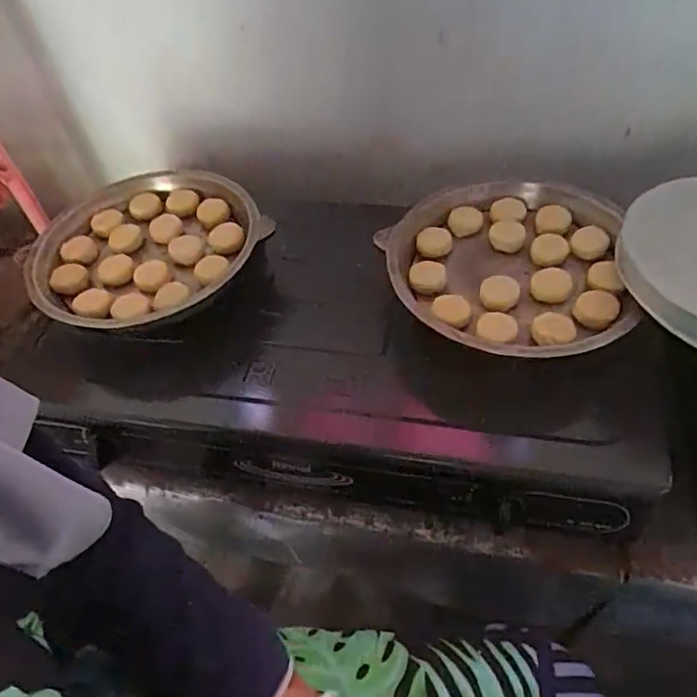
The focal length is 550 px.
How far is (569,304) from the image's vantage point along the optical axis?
548 millimetres

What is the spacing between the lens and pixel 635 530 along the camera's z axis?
0.522 m

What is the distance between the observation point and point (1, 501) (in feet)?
0.729

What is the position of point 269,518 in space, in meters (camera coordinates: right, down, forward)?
(-0.089, 0.191, 0.623)

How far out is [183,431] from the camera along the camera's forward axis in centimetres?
56.8

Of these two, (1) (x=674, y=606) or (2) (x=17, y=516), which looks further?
(1) (x=674, y=606)

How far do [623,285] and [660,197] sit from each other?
0.351ft

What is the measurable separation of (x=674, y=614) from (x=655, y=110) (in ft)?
2.045

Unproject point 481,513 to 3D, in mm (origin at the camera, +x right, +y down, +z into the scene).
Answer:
(130, 161, 544)

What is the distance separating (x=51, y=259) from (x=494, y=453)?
54.7 cm

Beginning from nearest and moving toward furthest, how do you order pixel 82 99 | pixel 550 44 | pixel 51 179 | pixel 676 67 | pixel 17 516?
pixel 17 516, pixel 550 44, pixel 676 67, pixel 82 99, pixel 51 179

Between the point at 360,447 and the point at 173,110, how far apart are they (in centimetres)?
56.4

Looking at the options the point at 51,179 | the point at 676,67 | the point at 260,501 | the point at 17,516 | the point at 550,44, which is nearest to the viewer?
the point at 17,516

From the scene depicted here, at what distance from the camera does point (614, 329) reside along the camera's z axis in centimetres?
49.6

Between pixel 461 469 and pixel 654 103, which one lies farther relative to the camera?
pixel 654 103

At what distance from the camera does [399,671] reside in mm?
429

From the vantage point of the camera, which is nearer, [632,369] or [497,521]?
[632,369]

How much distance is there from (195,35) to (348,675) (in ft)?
2.250

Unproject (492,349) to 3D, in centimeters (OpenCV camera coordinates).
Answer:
(12.8, 0.1, 49.2)

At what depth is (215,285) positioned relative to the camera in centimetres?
60.2

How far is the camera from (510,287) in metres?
0.553

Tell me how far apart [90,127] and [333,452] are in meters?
0.669

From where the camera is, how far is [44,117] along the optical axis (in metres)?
0.843
